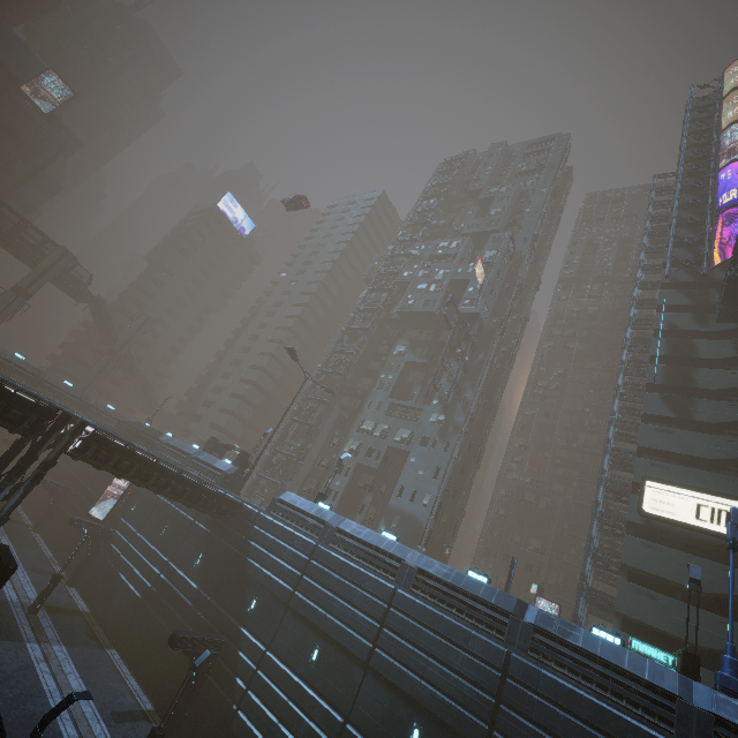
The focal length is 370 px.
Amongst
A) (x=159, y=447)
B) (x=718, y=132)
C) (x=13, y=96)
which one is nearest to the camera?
(x=159, y=447)

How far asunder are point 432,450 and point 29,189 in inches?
3546

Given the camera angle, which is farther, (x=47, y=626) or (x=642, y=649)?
(x=47, y=626)

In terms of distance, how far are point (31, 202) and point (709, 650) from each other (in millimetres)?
110408

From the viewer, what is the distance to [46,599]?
25.1m

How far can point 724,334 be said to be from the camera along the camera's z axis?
3153 cm

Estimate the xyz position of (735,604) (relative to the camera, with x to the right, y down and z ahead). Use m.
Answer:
(22.51, 14.50, 22.69)

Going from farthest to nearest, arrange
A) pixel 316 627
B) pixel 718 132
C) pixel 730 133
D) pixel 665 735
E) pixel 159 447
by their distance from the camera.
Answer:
pixel 730 133 > pixel 718 132 > pixel 159 447 > pixel 316 627 > pixel 665 735

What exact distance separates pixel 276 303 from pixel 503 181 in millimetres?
48289

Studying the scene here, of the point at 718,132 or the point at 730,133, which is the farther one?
the point at 730,133

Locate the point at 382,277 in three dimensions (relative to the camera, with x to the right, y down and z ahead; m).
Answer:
(2.27, -15.71, 63.22)

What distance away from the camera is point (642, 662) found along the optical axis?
14.8 metres

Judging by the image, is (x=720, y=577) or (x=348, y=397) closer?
(x=720, y=577)

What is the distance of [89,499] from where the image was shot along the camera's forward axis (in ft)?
124

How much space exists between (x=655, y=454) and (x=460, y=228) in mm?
45032

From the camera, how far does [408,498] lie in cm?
3769

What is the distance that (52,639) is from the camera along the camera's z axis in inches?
915

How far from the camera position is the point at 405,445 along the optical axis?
4159 centimetres

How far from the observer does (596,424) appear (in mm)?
56469

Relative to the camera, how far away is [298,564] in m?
23.1

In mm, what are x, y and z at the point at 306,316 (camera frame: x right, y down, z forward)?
(-11922, -9953, 70000)

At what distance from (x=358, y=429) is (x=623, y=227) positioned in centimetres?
7480

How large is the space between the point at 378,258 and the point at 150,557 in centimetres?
5328
